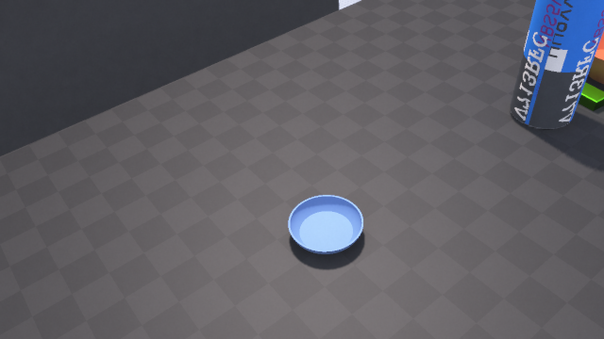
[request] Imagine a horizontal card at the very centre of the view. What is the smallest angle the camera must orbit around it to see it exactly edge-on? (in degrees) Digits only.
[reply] 43
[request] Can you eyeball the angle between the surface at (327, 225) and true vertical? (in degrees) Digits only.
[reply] 90
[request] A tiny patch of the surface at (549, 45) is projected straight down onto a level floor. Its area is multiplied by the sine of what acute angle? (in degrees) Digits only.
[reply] 0
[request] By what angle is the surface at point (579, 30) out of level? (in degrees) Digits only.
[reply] 90
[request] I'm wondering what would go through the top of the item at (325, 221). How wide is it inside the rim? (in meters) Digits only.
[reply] 0.052
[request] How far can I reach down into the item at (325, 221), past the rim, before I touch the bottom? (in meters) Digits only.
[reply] 0.010
